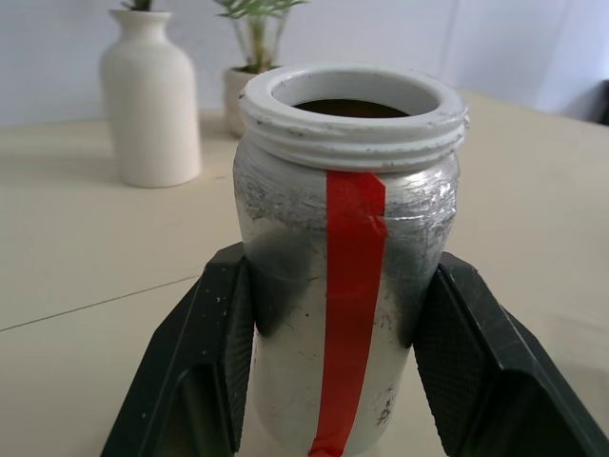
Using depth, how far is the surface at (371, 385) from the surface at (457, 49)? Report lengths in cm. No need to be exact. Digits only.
89
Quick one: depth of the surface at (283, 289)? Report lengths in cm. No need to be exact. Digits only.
7
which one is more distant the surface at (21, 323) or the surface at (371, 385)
surface at (21, 323)
